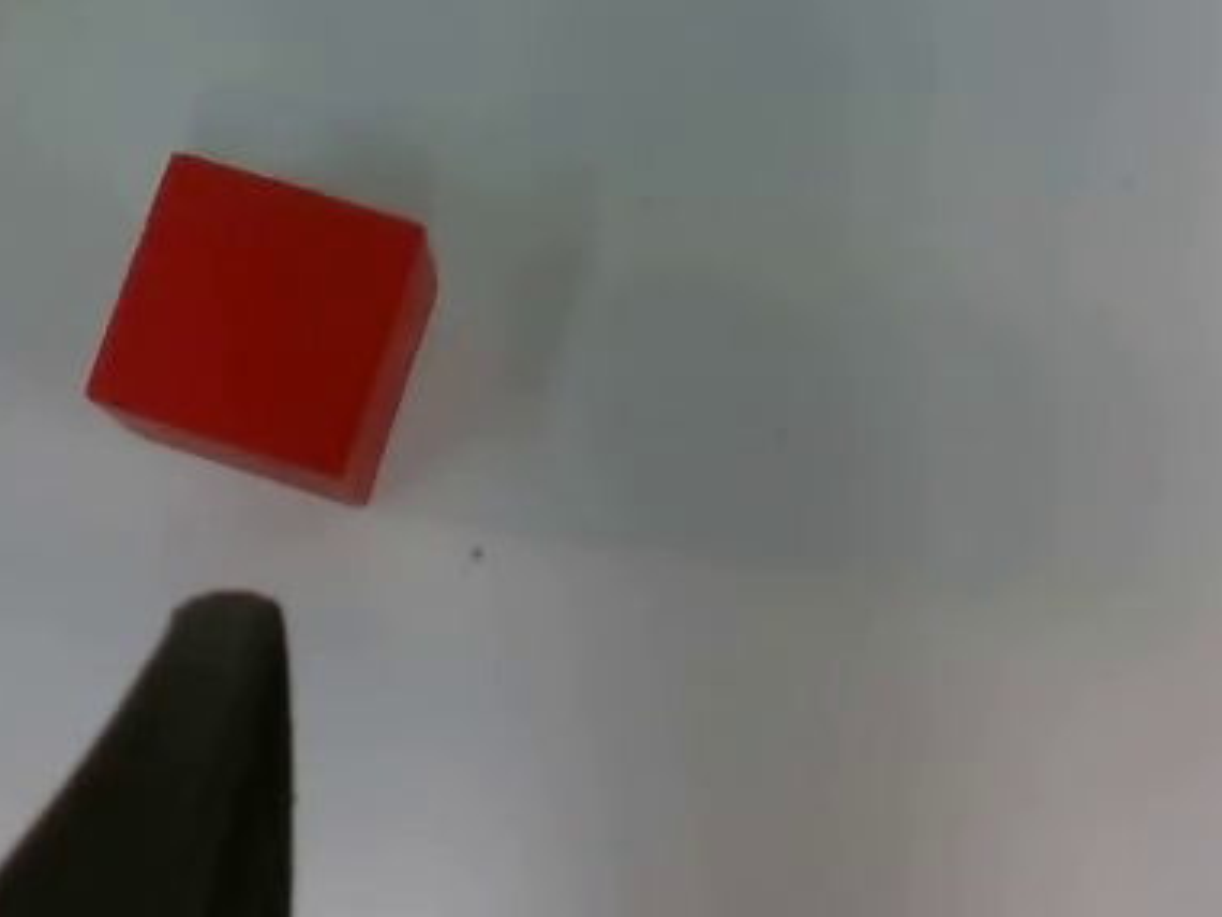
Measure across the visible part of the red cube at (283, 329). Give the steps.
True size ~ 5.6 cm
Edges: (128, 278), (409, 371)
Apparent size = sqrt((409 - 128)**2 + (371 - 278)**2) = 296 px
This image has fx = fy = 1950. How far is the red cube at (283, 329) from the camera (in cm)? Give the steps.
Distance = focal length * true size / apparent size = 1950 * 5.6 / 296 = 36.9 cm
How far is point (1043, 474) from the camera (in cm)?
37.6
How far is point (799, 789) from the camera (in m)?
0.363
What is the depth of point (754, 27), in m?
0.407
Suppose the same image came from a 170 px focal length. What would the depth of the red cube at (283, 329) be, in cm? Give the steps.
Distance = focal length * true size / apparent size = 170 * 5.6 / 296 = 3.2 cm
